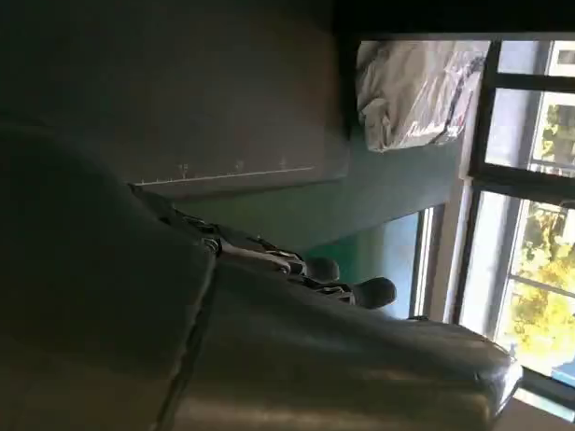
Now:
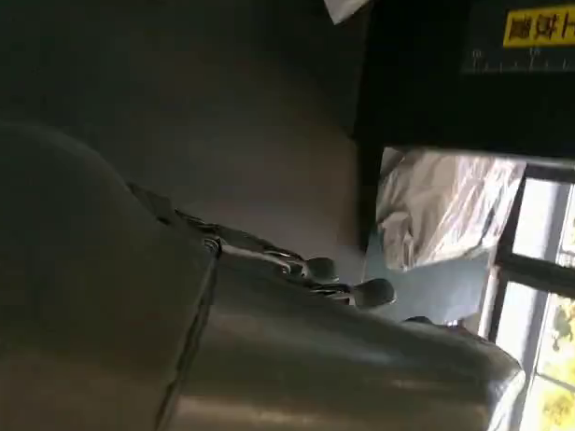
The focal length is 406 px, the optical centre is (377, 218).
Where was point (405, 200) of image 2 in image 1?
[382, 88]
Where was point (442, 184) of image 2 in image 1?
[414, 73]
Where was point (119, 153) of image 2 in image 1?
[148, 40]
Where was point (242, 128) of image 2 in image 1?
[239, 22]
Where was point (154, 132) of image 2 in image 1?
[172, 24]
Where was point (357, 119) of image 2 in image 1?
[336, 16]
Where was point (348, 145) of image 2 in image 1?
[329, 41]
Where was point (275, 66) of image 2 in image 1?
out of view
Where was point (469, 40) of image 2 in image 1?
out of view
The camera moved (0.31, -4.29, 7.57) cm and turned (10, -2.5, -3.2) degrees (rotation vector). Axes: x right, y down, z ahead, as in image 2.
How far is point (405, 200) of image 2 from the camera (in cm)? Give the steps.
In image 1: (382, 88)
Lens distortion: small
With the camera's turn undone = (382, 88) rotated by (-10, 2.5, 3.2) degrees = (404, 163)
Disparity in y = 163 - 200 = -37 px
Pixels from centre = 163 - 218 = -55 px
Depth = (focal length * move down - pixels from centre * move ahead) / disparity = (406 * (-4.29) - (-55) * 7.57) / (-37) = (-1741.74 - (-416.35)) / (-37) = -1325.39 / (-37) = 35.8 cm
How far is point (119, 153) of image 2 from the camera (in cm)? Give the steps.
In image 1: (148, 40)
Lens distortion: small
With the camera's turn undone = (148, 40) rotated by (-10, 2.5, 3.2) degrees = (191, 111)
Disparity in x = 191 - 119 = 72 px
Pixels from centre = 191 - 377 = -186 px
Depth = (focal length * move right - pixels from centre * move ahead) / disparity = (406 * 0.31 - (-186) * 7.57) / 72 = (125.86 - (-1408.02)) / 72 = 1533.88 / 72 = 21.3 cm
